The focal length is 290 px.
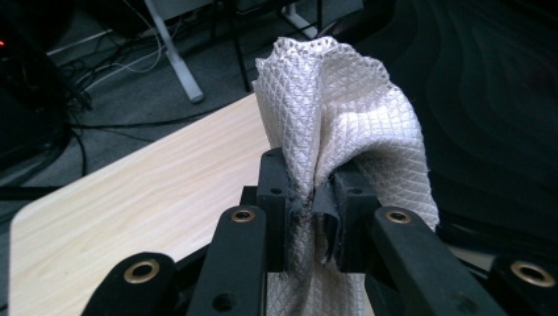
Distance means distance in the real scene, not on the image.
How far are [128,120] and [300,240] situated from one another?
1.53m

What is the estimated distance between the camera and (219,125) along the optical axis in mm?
431

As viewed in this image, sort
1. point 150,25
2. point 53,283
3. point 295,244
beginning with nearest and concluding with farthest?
point 295,244 → point 53,283 → point 150,25

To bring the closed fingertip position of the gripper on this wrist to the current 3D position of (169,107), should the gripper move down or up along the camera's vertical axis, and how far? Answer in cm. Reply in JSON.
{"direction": "up", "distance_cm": 26.2}

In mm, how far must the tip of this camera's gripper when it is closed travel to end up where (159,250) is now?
274

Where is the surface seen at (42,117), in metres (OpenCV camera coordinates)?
(-1.063, -0.182, 1.275)

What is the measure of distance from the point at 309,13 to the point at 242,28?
17.14 inches

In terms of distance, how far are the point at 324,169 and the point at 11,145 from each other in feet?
5.26

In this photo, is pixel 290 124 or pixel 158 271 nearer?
pixel 158 271

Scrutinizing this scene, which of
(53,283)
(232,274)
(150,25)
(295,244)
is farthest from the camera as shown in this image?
(150,25)

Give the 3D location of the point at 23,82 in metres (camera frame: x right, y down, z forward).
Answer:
(-1.237, -0.367, 1.371)

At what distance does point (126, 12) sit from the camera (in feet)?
5.38

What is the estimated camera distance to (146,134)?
133.4cm

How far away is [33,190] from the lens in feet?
3.60

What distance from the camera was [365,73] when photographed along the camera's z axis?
9.6cm

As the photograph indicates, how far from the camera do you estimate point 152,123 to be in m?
1.38

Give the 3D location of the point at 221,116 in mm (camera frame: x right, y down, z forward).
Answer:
(-88, -64, 442)

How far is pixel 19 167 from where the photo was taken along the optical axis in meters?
1.27

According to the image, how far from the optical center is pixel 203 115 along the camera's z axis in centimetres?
136.3

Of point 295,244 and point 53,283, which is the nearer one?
point 295,244

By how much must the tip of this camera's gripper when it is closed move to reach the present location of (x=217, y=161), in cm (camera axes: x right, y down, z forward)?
(-9.3, -0.3, 27.6)

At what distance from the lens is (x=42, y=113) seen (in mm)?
1316

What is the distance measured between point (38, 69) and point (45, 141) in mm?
432

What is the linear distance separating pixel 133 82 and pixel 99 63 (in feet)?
1.18

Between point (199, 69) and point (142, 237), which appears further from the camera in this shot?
point (199, 69)

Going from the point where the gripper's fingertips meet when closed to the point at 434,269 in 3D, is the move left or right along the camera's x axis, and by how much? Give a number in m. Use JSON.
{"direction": "right", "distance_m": 0.019}

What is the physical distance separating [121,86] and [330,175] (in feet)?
5.82
